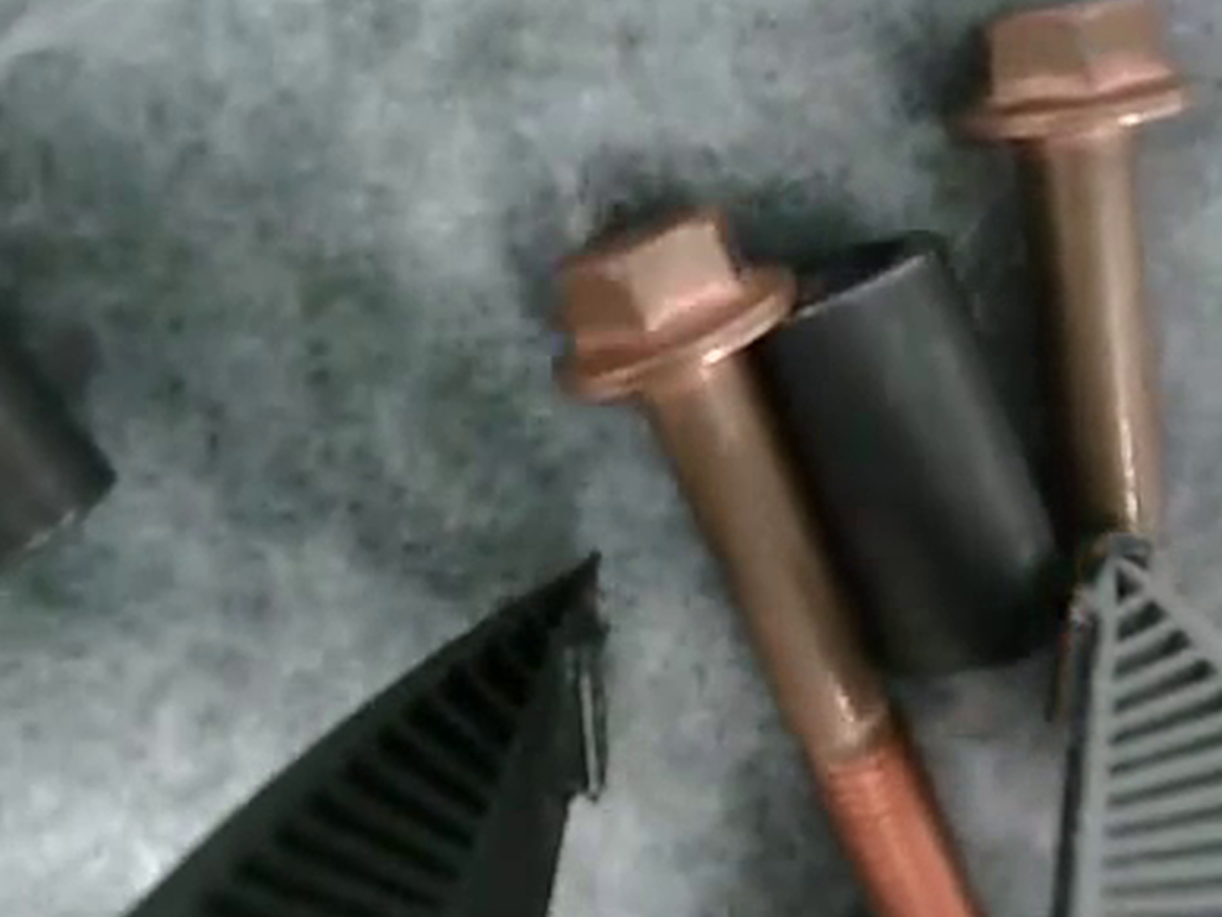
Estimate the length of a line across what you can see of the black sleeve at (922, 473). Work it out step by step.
Actual size ≈ 3.7 cm
Opposite edges: (831, 254), (1000, 661)
Apparent size = √((1000 − 831)² + (661 − 254)²) = 441 px
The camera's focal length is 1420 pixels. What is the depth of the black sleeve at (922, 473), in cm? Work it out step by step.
Depth = focal length × actual size ÷ apparent size = 1420 × 3.7 ÷ 441 = 11.9 cm
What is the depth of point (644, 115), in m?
0.119
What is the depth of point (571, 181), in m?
0.118
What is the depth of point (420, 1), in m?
0.115
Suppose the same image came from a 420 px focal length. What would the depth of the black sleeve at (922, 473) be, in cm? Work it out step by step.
Depth = focal length × actual size ÷ apparent size = 420 × 3.7 ÷ 441 = 3.5 cm
